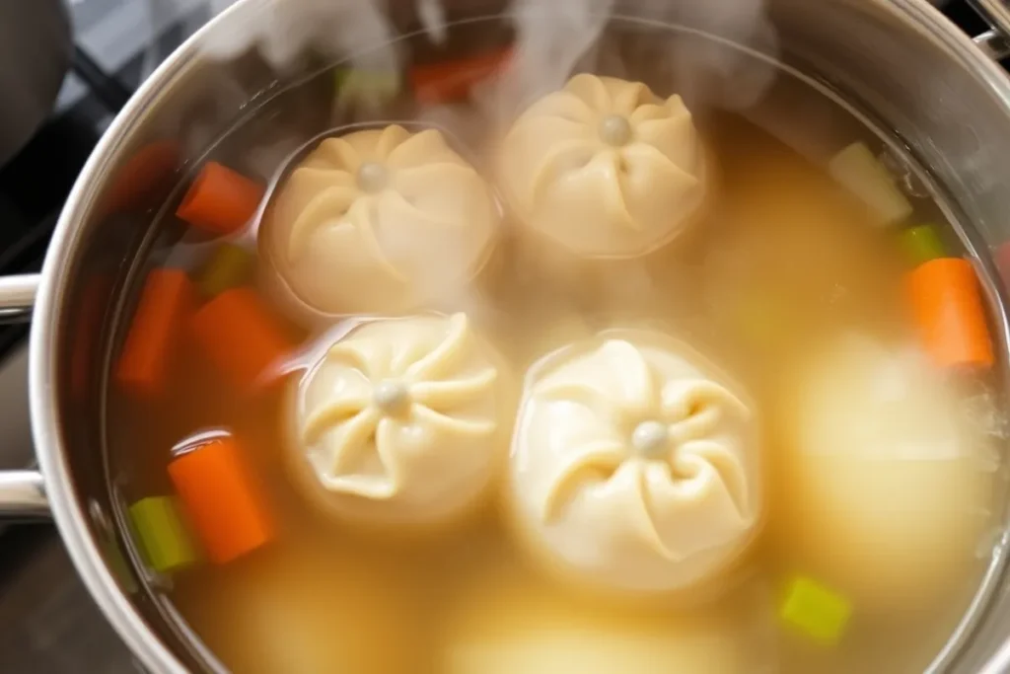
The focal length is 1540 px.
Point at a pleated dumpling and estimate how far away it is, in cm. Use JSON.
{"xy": [634, 465], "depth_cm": 32.4}
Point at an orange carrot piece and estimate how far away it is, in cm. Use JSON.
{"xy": [221, 499], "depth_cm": 33.9}
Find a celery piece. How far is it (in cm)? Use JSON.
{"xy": [870, 183], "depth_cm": 38.7}
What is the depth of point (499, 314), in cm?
36.5
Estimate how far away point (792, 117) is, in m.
0.397
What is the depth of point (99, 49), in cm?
40.4
